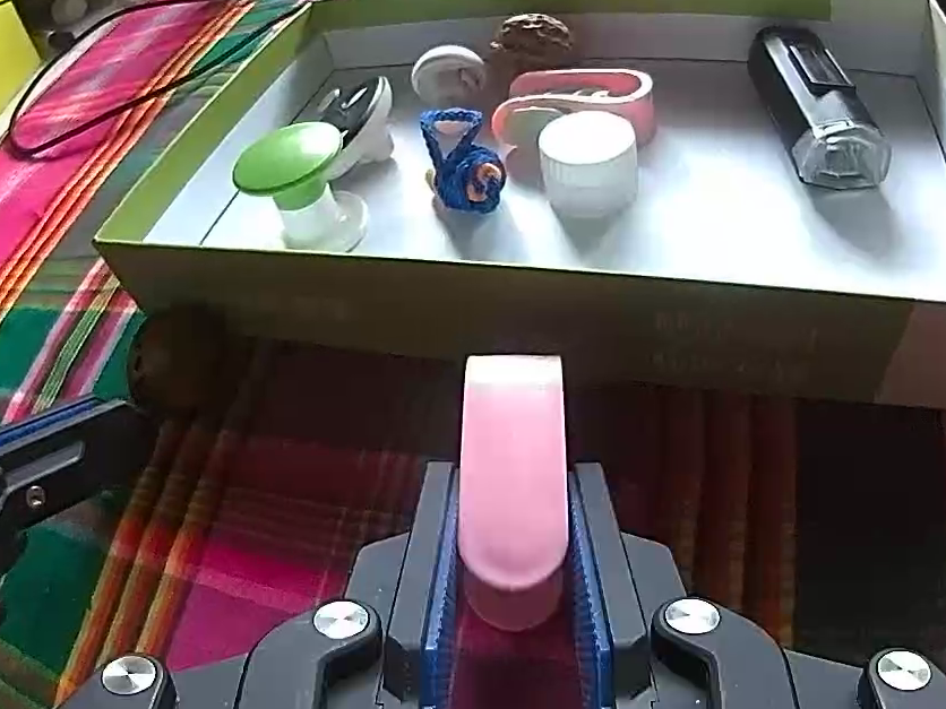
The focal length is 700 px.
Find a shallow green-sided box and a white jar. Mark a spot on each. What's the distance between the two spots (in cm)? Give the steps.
Shallow green-sided box: at (794, 345), depth ≈ 13.1 cm
White jar: at (590, 162), depth ≈ 18.0 cm
Difference in the image plane ≈ 5.8 cm
Depth difference = 18.0 − 13.1 = 4.9 cm
Total distance = √(difference in the image plane² + depth difference²) = √(5.8² + 4.9²) = 7.6 cm
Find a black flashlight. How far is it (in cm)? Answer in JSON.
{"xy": [816, 107], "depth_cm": 17.8}
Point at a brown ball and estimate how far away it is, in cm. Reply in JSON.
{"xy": [175, 361], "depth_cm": 16.4}
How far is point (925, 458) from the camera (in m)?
0.129
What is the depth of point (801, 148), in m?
0.179
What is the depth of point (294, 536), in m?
0.146
